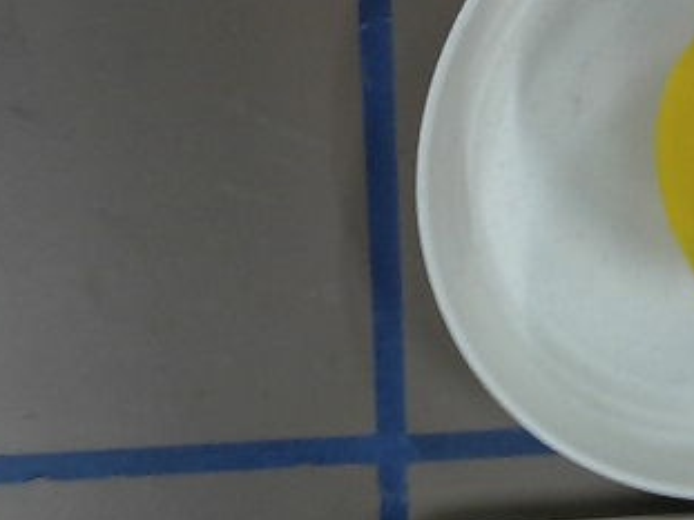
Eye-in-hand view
- the point at 458,425 depth (from camera): 34.3 centimetres
- viewer distance to the point at 21,119: 31.8 centimetres
- sensor-to-point at 128,213 distance: 32.5 centimetres
- viewer distance to the point at 166,373: 33.6 centimetres
- the point at 246,347 camera range: 33.5 centimetres
- the point at 139,498–the point at 166,373 distance: 4.5 centimetres
